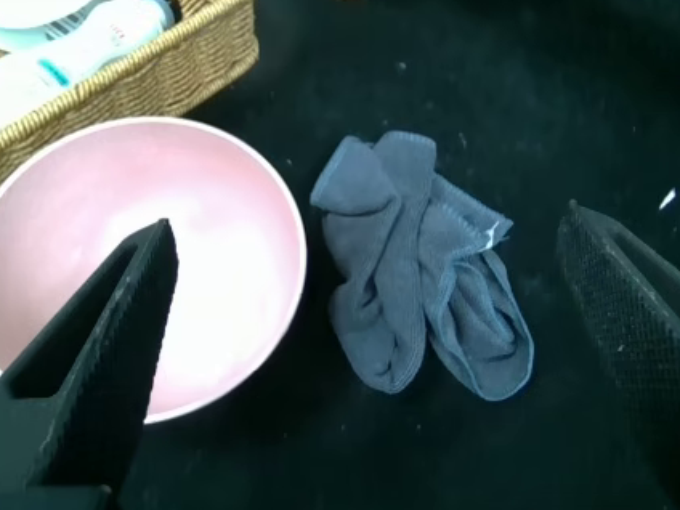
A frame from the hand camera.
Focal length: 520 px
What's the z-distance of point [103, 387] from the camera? Approx. 79 mm
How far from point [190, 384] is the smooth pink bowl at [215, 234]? Approx. 84 mm
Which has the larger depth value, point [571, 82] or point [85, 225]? Point [571, 82]
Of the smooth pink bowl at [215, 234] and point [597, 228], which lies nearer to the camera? Point [597, 228]
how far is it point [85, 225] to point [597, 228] Approx. 255 mm
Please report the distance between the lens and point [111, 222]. Approx. 284 mm
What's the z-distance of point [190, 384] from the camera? Approx. 258 mm
